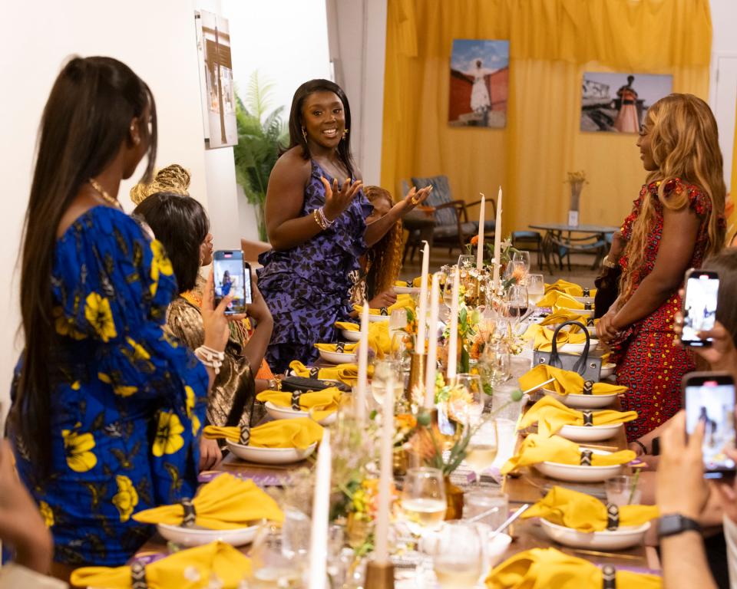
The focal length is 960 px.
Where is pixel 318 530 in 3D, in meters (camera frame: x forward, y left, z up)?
(1.11, 0.06, -0.27)

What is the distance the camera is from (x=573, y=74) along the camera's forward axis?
13.2 metres

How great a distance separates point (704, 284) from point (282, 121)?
262 inches

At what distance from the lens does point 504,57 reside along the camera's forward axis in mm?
13211

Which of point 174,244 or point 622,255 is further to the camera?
point 622,255

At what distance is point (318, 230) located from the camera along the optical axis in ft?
13.0

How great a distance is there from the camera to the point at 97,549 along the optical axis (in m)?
1.89

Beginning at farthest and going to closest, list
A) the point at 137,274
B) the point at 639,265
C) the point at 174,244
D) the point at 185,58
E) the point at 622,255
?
the point at 185,58
the point at 622,255
the point at 639,265
the point at 174,244
the point at 137,274

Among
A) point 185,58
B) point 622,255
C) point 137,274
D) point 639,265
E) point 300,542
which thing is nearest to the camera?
point 300,542

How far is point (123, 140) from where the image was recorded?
1.89 m

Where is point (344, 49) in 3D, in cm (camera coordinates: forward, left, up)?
(1025, 26, 261)

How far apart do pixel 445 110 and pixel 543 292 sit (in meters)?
10.0

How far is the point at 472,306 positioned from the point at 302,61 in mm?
5504

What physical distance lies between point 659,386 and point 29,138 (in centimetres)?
235

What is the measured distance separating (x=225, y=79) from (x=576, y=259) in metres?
8.09

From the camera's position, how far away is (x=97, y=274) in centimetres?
178

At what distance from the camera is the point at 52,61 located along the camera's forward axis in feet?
11.6

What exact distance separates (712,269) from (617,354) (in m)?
1.36

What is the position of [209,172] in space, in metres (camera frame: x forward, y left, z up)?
(5.97, 0.98, 0.75)

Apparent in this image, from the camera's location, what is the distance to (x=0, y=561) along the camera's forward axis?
7.80 feet

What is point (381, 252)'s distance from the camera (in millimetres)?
4719

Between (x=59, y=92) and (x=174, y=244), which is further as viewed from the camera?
(x=174, y=244)

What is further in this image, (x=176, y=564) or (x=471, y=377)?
(x=471, y=377)
